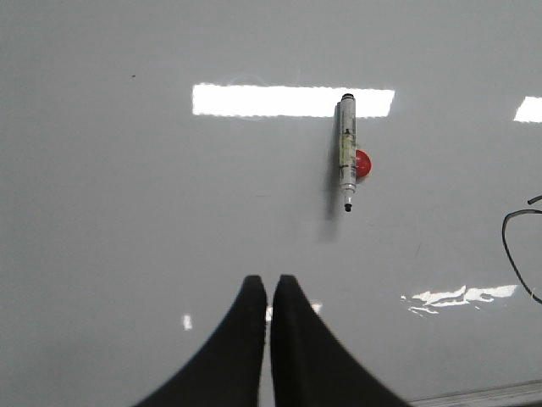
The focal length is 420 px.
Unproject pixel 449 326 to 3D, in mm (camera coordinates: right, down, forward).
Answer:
(166, 131, 394)

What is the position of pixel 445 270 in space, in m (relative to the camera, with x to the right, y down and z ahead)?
(0.171, 0.082, 0.412)

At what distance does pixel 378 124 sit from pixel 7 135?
1.132 feet

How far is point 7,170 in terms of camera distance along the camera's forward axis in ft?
1.10

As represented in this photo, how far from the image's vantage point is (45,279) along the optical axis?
0.32 metres

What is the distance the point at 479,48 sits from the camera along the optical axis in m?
0.52

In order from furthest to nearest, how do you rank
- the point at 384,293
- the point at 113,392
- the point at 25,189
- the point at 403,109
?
the point at 403,109
the point at 384,293
the point at 25,189
the point at 113,392

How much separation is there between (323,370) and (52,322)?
0.30m

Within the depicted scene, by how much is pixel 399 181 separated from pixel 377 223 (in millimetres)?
54

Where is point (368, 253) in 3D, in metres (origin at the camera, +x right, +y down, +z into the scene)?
(0.092, 0.064, 0.396)

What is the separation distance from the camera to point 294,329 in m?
0.08

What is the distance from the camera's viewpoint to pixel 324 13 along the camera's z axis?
0.47 metres

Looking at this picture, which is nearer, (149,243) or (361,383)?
(361,383)

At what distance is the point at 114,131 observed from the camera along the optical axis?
368 millimetres

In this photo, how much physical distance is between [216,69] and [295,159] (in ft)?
0.39

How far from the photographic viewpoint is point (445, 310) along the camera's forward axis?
1.305 ft

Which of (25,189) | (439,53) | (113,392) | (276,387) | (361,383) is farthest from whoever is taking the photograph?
(439,53)

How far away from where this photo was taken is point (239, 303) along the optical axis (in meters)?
0.09

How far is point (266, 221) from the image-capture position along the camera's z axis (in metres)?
0.38

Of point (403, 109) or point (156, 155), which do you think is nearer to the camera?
point (156, 155)

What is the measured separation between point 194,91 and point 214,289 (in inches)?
7.29

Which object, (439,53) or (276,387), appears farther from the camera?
(439,53)

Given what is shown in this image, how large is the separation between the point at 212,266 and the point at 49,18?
267 mm
